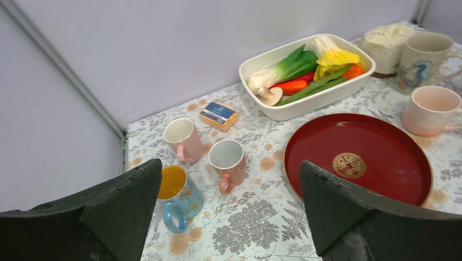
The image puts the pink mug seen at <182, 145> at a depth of 22.5 inches.
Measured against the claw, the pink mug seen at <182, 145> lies left.
